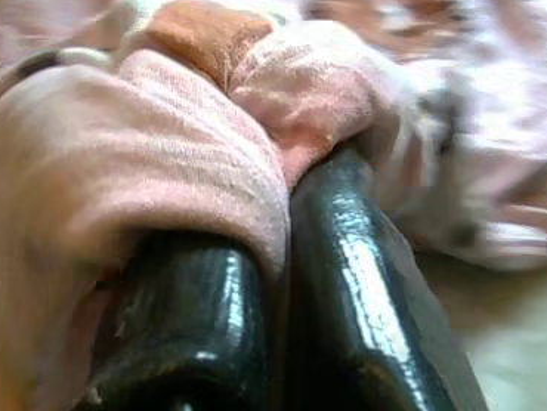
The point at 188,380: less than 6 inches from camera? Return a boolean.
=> true
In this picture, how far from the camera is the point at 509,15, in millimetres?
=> 576 millimetres
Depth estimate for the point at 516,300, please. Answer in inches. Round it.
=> 15 inches
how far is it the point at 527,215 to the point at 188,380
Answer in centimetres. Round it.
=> 36 centimetres
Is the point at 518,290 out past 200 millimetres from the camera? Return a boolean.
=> true
